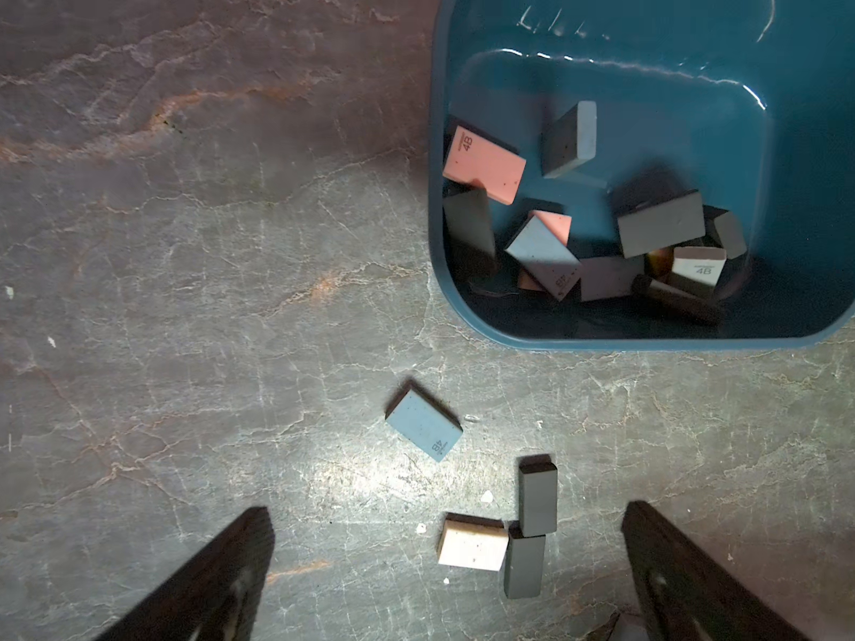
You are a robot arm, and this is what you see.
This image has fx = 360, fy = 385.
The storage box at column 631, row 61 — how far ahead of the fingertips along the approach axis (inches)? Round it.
approx. 8 inches

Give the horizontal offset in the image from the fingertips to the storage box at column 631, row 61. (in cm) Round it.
right by 11 centimeters

